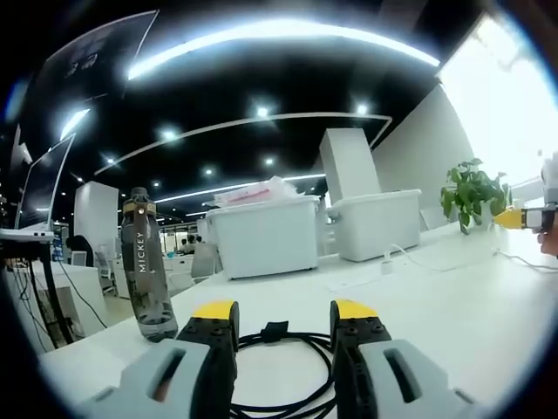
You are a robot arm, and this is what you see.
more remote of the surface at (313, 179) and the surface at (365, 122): The surface at (313, 179).
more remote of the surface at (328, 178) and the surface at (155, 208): The surface at (328, 178).
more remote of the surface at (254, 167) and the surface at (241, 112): The surface at (254, 167).
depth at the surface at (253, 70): 1.85 meters.
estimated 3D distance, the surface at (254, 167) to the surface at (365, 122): 2.89 meters.
